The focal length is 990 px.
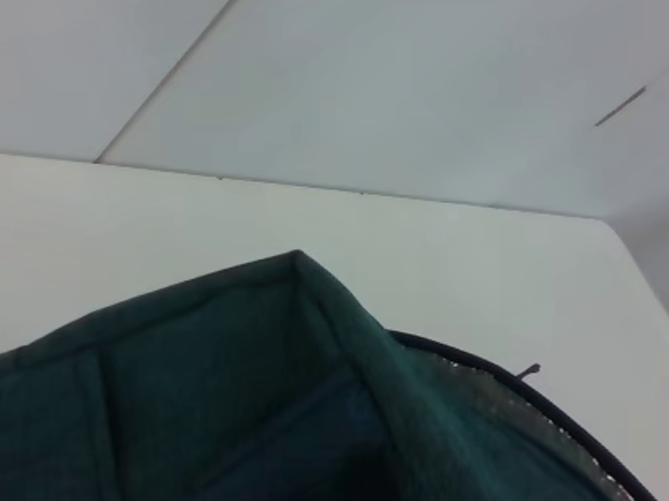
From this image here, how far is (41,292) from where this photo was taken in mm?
446

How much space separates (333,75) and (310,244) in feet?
0.387

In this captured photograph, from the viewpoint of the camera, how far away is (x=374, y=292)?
2.056 ft

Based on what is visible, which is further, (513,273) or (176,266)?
(513,273)

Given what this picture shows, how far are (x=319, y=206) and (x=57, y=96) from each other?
0.726ft

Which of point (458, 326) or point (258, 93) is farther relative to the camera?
point (458, 326)

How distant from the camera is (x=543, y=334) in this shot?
29.35 inches

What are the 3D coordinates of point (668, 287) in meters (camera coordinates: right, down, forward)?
(0.415, 0.047, 1.266)

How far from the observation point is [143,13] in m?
0.431

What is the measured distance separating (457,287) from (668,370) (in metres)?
0.264

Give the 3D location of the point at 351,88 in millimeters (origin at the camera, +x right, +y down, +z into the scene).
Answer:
(9, -90, 554)

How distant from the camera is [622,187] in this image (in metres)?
0.886

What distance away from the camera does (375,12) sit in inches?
19.64

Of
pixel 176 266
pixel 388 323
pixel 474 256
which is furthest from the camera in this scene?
pixel 474 256

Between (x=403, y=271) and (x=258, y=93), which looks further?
(x=403, y=271)

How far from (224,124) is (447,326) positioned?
0.724ft

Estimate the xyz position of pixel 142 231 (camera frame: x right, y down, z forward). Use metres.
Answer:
(-0.101, -0.010, 0.513)

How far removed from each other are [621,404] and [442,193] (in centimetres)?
21.2

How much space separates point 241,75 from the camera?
0.500m

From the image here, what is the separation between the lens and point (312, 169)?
625mm

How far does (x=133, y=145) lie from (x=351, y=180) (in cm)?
18.5

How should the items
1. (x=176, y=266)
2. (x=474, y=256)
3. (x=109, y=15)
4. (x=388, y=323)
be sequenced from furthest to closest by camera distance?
1. (x=474, y=256)
2. (x=388, y=323)
3. (x=176, y=266)
4. (x=109, y=15)

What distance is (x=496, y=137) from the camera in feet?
2.263
